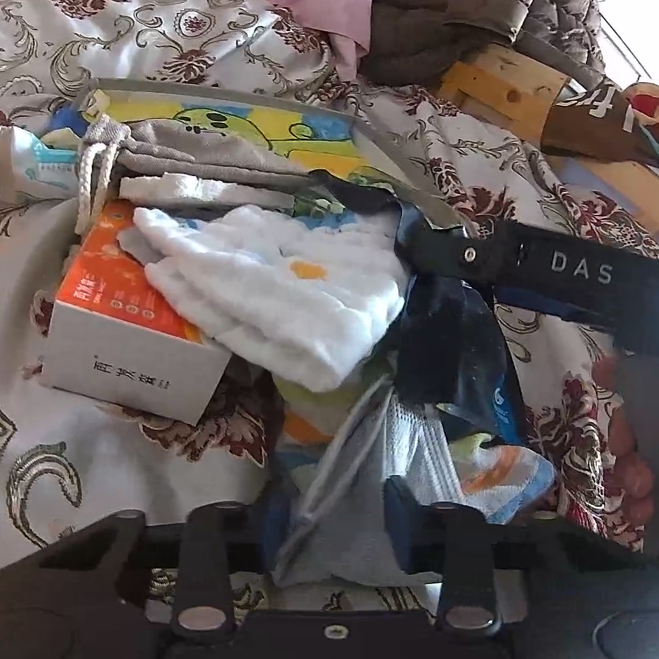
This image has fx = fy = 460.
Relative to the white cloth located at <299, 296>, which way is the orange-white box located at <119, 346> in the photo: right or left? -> left
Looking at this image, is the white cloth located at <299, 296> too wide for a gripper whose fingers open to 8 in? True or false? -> false
